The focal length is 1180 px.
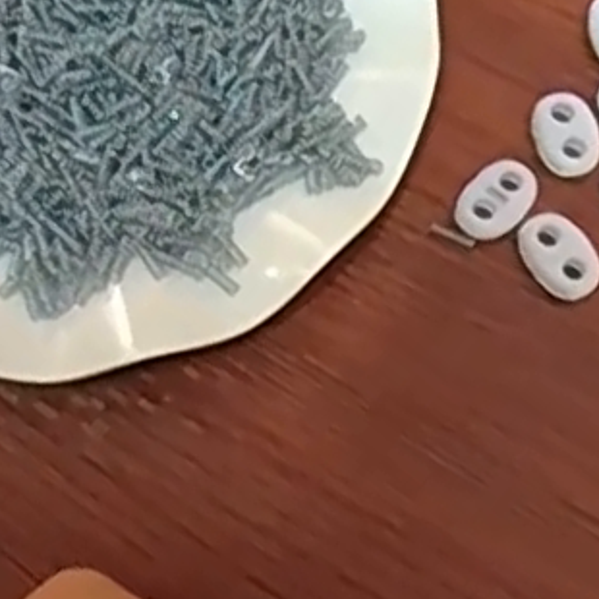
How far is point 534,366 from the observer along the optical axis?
11.53 inches

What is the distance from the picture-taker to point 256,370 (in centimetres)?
29.0

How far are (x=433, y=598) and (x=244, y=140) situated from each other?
0.383 feet

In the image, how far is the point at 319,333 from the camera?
0.970 ft

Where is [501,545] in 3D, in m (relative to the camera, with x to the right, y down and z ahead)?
(0.046, 0.057, 0.279)

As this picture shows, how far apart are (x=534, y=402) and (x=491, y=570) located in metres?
0.042

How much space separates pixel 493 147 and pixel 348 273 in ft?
0.161

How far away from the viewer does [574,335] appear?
0.295 m

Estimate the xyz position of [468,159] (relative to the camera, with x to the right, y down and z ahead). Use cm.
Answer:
(4.2, -3.6, 30.4)

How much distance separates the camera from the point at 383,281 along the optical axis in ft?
0.987

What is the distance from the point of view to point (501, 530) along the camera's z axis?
280mm

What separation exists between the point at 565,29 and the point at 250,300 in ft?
0.383

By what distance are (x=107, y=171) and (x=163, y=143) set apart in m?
0.015

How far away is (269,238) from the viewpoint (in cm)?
27.9

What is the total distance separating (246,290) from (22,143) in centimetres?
6.9

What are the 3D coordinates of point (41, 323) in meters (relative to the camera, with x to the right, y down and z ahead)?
(-0.061, 0.006, 0.273)

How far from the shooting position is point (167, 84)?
0.293m

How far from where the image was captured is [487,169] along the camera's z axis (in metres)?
0.301
